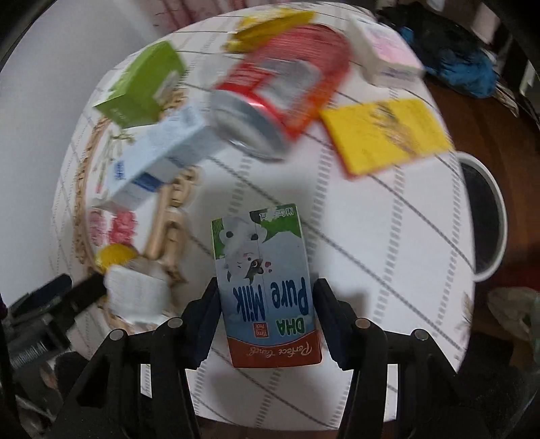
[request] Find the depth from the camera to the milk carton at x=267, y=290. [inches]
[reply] 3.9 inches
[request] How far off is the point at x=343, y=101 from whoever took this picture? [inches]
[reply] 5.5 inches
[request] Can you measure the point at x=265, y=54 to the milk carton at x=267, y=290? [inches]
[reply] 5.4 inches
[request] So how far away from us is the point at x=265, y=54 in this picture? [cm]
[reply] 9.2 centimeters
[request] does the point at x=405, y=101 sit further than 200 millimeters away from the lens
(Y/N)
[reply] N
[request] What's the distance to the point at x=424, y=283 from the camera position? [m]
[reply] 0.112 meters
